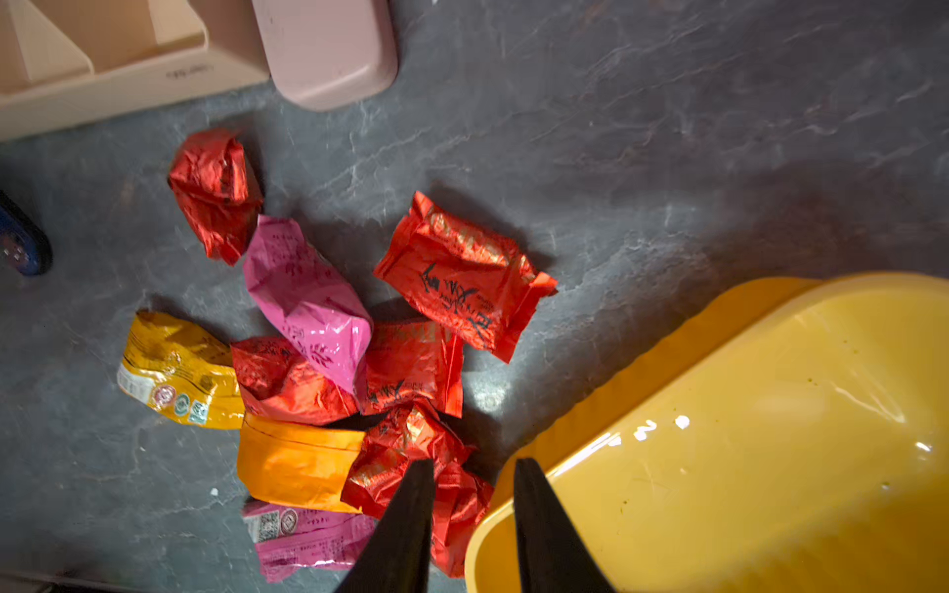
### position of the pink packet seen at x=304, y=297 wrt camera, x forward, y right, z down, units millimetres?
(181, -89, 3)

